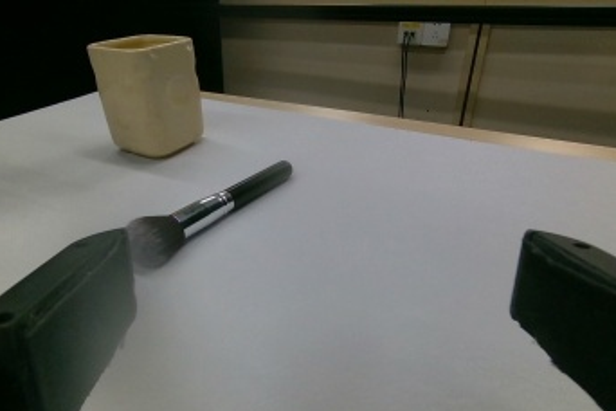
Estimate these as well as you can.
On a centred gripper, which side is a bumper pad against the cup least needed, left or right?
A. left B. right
B. right
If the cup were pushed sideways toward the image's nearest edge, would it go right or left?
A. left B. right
A. left
